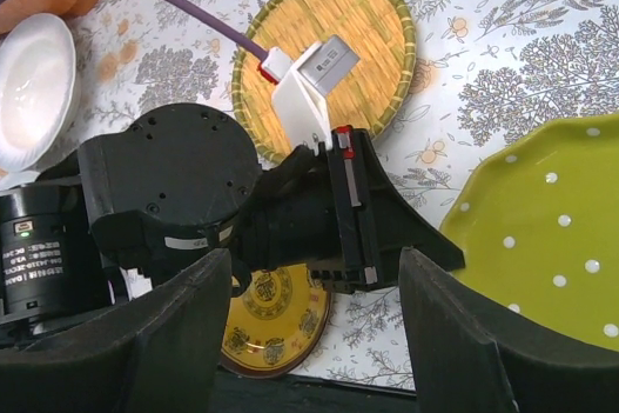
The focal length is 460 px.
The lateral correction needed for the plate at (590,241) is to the right.
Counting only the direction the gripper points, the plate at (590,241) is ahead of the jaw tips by 83 mm.
